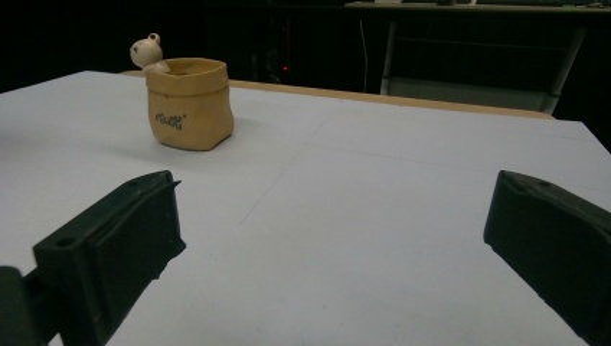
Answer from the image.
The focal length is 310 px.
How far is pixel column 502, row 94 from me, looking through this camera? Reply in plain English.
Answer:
The depth of pixel column 502, row 94 is 1511 millimeters.
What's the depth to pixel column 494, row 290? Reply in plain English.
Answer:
Pixel column 494, row 290 has a depth from the camera of 174 millimeters.
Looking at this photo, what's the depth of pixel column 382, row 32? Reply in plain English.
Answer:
The distance between the lens and pixel column 382, row 32 is 1613 millimeters.
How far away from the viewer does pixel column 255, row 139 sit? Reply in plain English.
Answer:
Relative to the camera, pixel column 255, row 139 sits at a depth of 338 millimeters.
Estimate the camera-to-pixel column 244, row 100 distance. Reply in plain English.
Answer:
Seen from the camera, pixel column 244, row 100 lies at a depth of 445 millimeters.
